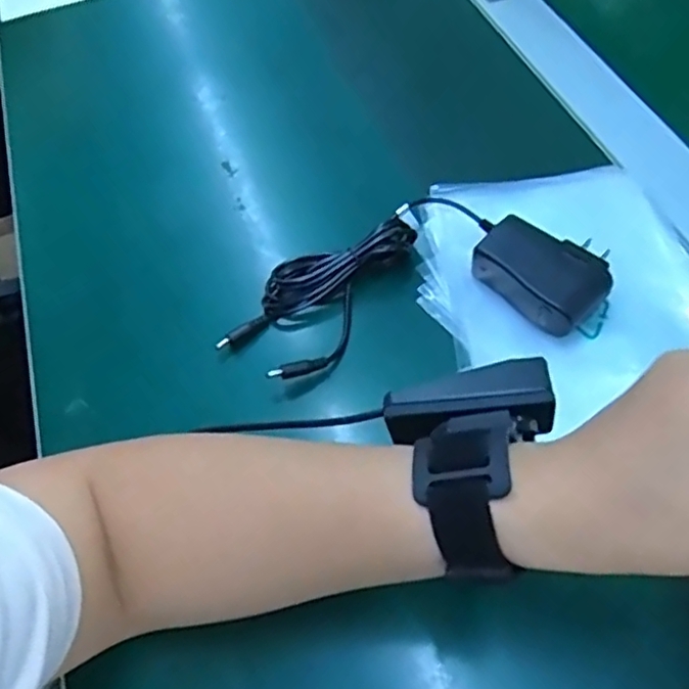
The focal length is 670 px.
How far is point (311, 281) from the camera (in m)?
0.391
